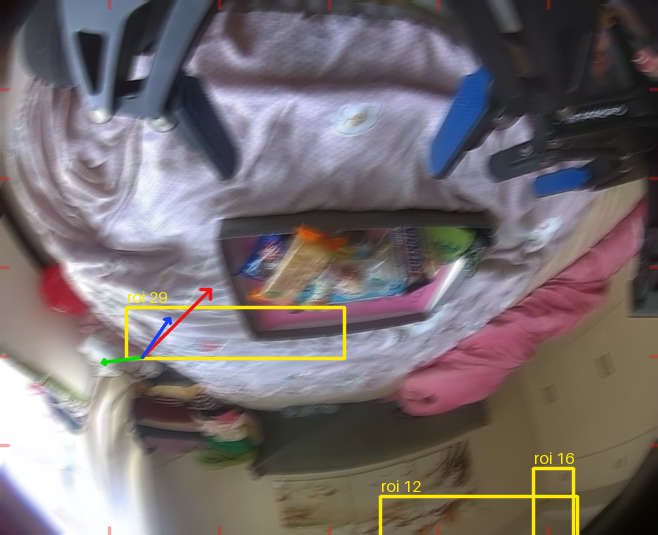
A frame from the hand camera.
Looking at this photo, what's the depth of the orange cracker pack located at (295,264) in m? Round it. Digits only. 0.21
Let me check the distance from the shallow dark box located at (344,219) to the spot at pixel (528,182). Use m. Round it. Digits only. 0.23
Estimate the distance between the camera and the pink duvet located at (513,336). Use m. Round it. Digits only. 0.61
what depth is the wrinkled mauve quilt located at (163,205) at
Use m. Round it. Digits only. 0.20
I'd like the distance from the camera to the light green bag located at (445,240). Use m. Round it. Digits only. 0.26
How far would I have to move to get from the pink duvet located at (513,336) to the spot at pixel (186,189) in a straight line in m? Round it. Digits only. 0.88
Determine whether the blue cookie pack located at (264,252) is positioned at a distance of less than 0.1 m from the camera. no
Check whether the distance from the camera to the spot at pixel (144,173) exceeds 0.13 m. yes
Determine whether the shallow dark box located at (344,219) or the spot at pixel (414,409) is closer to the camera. shallow dark box located at (344,219)
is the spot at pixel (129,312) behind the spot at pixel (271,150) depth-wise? yes
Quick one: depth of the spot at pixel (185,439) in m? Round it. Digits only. 1.14
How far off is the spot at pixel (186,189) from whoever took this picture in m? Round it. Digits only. 0.19
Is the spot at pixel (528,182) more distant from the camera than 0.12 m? yes
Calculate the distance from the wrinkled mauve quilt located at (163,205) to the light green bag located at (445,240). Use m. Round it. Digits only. 0.29
